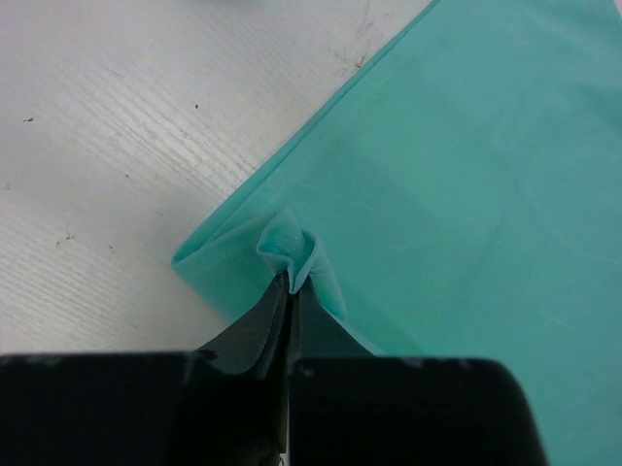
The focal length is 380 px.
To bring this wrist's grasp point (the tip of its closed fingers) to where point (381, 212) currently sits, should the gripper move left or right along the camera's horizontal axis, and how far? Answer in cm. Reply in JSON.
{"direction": "right", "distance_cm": 4.9}

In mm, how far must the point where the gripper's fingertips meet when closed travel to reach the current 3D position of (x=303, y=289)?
28

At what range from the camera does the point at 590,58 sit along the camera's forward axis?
27.0 cm

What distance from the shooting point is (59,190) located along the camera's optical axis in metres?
0.180

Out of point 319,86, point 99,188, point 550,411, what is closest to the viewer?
point 99,188

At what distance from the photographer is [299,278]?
13.6cm

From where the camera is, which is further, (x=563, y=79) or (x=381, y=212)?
(x=563, y=79)

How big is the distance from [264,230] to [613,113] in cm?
27.7

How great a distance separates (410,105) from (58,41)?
186mm

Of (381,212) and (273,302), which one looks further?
(381,212)

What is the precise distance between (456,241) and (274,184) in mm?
126

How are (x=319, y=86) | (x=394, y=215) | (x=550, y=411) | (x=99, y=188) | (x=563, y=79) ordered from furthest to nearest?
1. (x=550, y=411)
2. (x=563, y=79)
3. (x=394, y=215)
4. (x=319, y=86)
5. (x=99, y=188)

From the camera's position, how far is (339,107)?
218mm

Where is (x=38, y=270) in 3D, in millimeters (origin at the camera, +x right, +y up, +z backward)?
(-129, -16, -180)

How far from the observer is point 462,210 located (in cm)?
25.0

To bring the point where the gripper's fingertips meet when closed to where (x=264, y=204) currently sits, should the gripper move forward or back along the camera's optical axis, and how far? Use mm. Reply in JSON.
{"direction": "forward", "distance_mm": 61}

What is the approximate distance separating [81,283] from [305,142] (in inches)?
5.39

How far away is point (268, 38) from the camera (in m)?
0.202

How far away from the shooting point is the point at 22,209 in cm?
17.6

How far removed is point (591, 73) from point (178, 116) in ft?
0.939

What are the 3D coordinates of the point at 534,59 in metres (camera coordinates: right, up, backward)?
(0.152, 0.120, -0.255)

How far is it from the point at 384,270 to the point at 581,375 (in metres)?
0.201

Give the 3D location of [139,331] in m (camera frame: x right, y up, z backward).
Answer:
(-0.088, -0.049, -0.197)

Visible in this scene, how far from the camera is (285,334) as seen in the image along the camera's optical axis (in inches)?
3.68

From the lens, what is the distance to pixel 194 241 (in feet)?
0.660

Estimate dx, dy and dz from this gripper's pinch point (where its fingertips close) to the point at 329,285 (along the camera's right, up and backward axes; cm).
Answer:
(1.7, -1.2, -7.8)

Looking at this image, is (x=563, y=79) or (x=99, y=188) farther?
(x=563, y=79)
